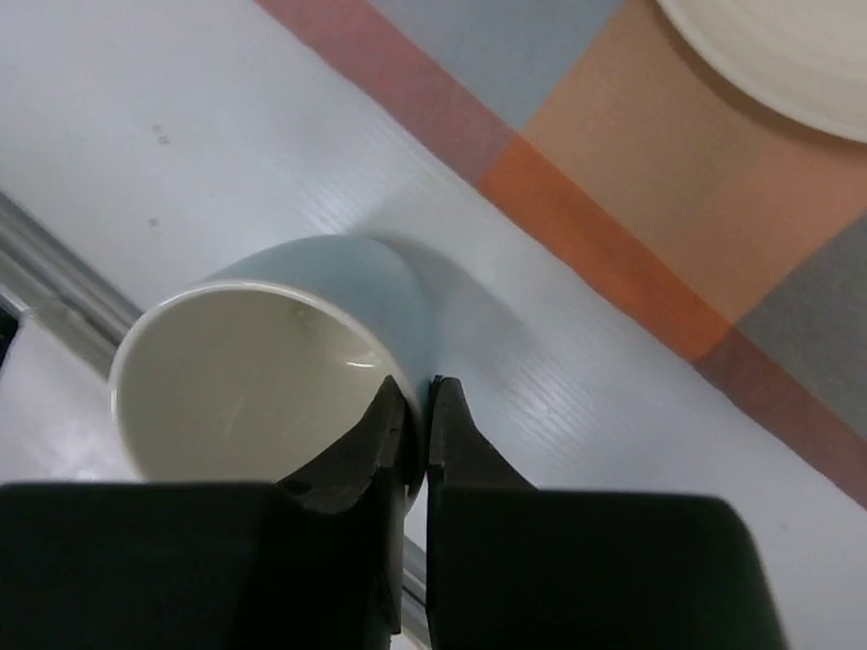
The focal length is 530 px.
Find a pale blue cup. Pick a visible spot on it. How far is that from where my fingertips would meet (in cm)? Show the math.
Where the fingertips would meet: at (424, 389), depth ~ 14.9 cm
Pale blue cup: at (259, 367), depth ~ 19.2 cm
Forward = object depth - fingertip depth = 19.2 - 14.9 = 4.3 cm
Right of the fingertips ~ -6.2 cm
Down from the fingertips ~ -0.2 cm
Distance = sqrt(forward**2 + right**2 + down**2) = sqrt(4.3**2 + (-6.2)**2 + (-0.2)**2) = 7.5 cm
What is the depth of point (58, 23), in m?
0.22
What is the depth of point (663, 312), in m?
0.20
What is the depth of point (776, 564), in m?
0.23
